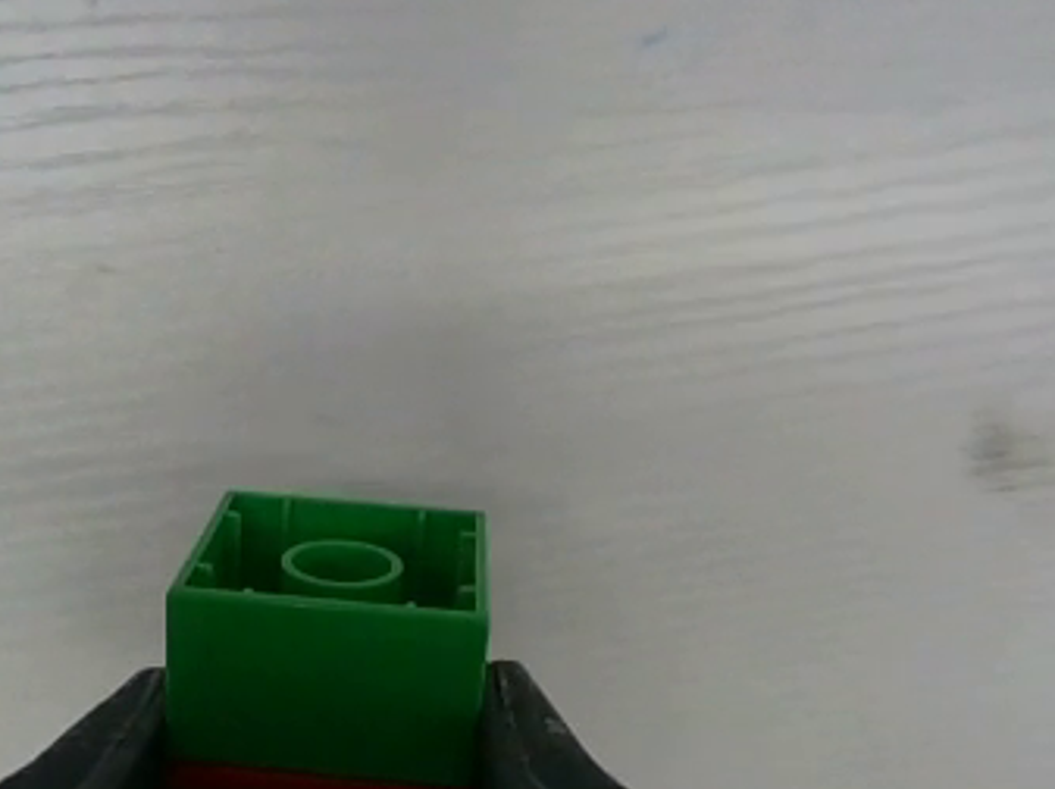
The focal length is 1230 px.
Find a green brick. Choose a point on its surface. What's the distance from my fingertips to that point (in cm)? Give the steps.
Where the fingertips would meet: pixel (309, 694), depth ≈ 14.9 cm
Green brick: pixel (327, 621), depth ≈ 11.8 cm
Forward = object depth - fingertip depth = 11.8 - 14.9 = -3.1 cm
Right of the fingertips ≈ 0.3 cm
Down from the fingertips ≈ -1.1 cm
Distance = sqrt(forward^2 + right^2 + down^2) = sqrt((-3.1)^2 + 0.3^2 + (-1.1)^2) = 3.3 cm
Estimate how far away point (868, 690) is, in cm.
20.2
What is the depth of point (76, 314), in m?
0.175
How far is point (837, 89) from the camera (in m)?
0.178
